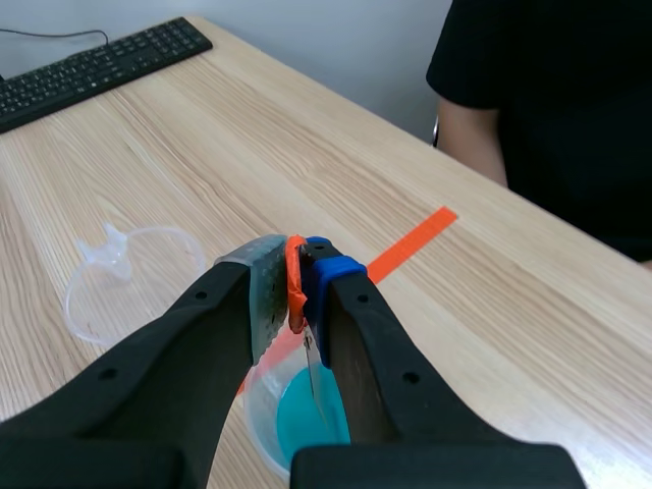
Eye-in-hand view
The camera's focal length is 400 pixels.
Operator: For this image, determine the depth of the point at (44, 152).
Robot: Looks like 507 millimetres.
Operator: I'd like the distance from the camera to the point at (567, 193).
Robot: I'd say 499 millimetres.
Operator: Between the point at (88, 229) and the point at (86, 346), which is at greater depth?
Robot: The point at (88, 229), by depth.
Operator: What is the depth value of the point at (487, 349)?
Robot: The camera is 305 millimetres from the point at (487, 349).
